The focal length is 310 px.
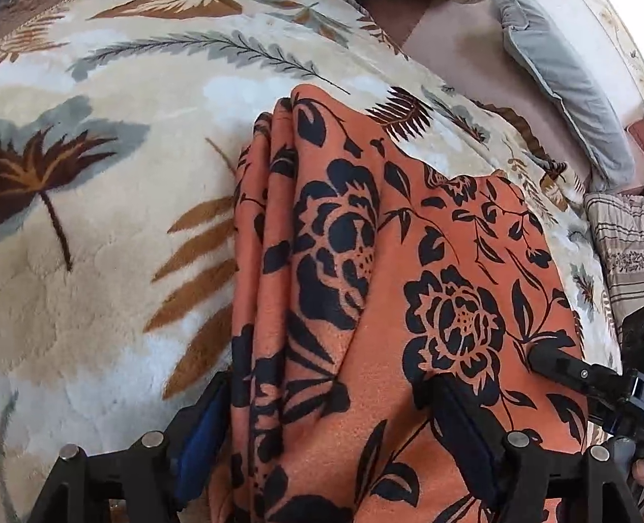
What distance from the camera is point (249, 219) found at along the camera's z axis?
121 mm

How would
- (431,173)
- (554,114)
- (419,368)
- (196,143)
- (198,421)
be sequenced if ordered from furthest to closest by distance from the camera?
(554,114) → (431,173) → (196,143) → (419,368) → (198,421)

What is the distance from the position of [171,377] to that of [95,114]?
0.15 meters

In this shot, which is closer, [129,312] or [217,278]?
[129,312]

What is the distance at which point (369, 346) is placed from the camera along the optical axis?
9.1 centimetres

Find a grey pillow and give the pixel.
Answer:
(561, 72)

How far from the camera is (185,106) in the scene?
16.6cm

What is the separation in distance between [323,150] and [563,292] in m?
0.20

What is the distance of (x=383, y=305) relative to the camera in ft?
0.33

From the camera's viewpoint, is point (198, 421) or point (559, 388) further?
point (559, 388)

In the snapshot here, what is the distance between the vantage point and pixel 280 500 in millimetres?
62

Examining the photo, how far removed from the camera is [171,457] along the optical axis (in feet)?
0.20

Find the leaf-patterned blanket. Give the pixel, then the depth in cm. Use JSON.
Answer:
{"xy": [78, 249], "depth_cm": 10.1}

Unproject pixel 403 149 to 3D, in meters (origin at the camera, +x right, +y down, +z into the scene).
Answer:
(0.074, -0.105, 0.271)

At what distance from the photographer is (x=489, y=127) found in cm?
47.1

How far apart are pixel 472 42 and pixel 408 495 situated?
0.67 m

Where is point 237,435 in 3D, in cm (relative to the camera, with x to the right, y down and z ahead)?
(-2.7, 5.3, 8.3)

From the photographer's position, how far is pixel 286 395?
82mm

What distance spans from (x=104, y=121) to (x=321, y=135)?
12.7cm
